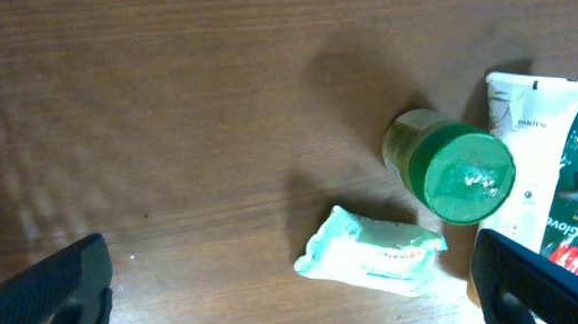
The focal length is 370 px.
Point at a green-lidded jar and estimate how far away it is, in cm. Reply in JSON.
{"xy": [449, 162], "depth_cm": 23.9}
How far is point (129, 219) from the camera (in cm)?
31.3
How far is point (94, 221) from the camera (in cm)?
31.1
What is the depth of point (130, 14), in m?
0.278
